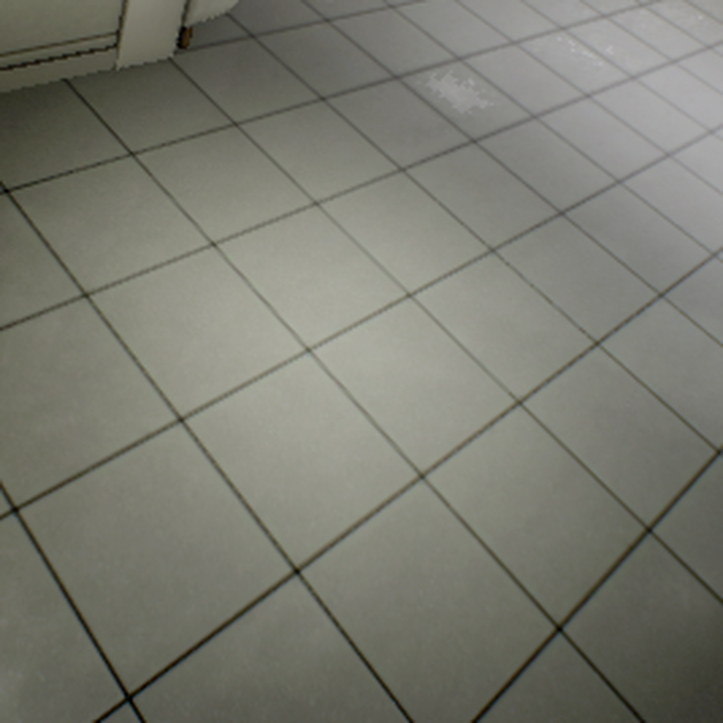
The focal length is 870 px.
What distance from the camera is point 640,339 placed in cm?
336

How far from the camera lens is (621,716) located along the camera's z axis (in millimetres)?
2419

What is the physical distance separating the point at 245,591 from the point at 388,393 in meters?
0.79

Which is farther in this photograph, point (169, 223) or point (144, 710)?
point (169, 223)

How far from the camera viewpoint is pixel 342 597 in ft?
7.61

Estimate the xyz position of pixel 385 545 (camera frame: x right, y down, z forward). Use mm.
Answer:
(47, 458, 2450)

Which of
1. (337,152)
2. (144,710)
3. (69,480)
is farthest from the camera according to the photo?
(337,152)

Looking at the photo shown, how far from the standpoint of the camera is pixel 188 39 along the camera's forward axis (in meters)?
3.51

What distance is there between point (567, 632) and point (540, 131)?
2.39m

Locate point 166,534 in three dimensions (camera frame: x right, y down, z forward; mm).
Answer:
(-494, 410, 2233)

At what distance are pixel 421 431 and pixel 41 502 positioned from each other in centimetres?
112

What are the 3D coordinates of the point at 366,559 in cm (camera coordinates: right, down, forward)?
(0, 48, 241)

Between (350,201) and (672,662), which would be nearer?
(672,662)

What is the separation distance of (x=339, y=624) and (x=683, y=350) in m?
1.81

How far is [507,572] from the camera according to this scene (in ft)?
8.34

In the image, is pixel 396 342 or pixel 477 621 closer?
pixel 477 621

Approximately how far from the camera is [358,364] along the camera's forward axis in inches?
110

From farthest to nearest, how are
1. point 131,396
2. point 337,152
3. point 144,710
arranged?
point 337,152, point 131,396, point 144,710

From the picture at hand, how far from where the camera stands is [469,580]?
2.48 meters

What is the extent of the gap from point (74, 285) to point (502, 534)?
4.68 feet

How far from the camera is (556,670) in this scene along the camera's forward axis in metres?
2.43

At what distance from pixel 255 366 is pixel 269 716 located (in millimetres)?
938

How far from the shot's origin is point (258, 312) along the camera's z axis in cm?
277
